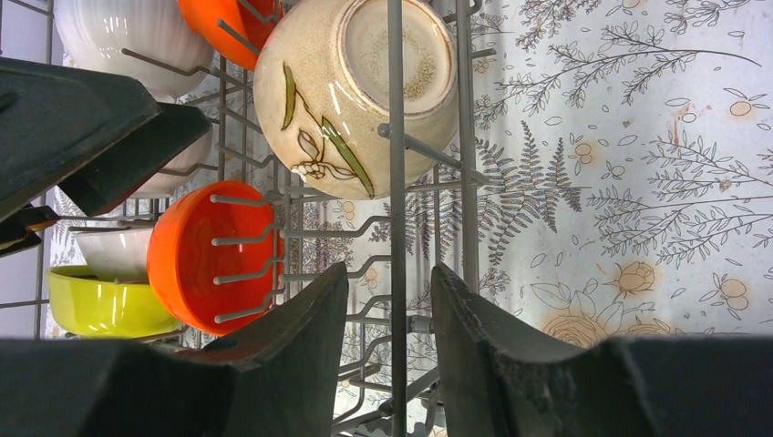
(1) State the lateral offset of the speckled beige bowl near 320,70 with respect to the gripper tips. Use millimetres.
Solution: left 29 mm
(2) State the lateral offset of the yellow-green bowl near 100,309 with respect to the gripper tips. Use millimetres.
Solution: left 212 mm
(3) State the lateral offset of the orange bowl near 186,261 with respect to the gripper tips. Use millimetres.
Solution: left 127 mm
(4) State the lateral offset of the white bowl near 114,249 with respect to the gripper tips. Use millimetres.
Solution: left 206 mm
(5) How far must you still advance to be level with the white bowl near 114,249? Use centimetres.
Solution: 9.0 cm
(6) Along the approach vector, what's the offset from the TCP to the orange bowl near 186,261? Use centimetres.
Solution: 5.7 cm
